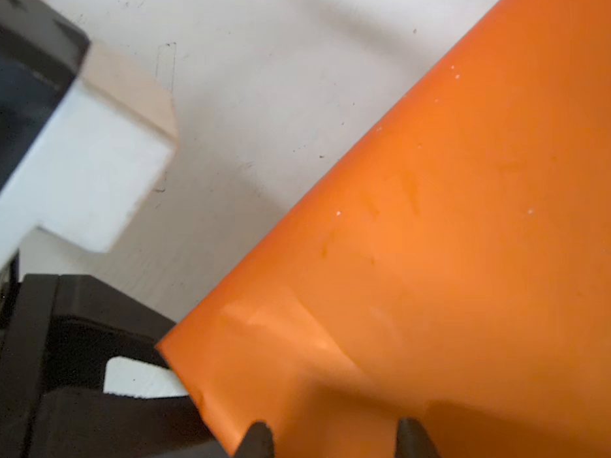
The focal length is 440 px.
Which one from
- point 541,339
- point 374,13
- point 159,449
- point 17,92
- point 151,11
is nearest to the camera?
point 17,92

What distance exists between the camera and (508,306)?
95mm

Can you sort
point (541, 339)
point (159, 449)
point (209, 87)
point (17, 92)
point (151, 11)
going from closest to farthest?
point (17, 92)
point (541, 339)
point (159, 449)
point (209, 87)
point (151, 11)

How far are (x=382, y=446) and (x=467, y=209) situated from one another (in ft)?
0.177

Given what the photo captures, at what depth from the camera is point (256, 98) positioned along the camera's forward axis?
23.0cm

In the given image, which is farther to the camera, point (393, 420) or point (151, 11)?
point (151, 11)

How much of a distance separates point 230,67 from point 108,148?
0.180m

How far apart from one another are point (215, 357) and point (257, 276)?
0.072 ft

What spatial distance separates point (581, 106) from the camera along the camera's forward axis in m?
0.100

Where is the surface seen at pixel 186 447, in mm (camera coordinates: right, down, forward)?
(-31, 54, 122)

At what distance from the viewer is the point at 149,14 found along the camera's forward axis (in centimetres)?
27.4

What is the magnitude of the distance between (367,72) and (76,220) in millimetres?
166

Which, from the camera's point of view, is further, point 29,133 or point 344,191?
point 344,191

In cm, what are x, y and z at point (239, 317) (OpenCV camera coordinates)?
(-1.7, 2.1, 11.9)

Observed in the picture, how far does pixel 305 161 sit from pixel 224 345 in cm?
11.2

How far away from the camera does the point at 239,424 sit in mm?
112

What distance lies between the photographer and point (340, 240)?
0.373ft

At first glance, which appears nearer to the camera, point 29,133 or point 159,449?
point 29,133

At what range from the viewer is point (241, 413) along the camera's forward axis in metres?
0.112

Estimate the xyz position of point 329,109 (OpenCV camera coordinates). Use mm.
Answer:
(13, -56, 214)

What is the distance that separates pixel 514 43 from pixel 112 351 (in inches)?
5.63

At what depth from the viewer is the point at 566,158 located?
9.9 centimetres

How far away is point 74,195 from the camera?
78 mm
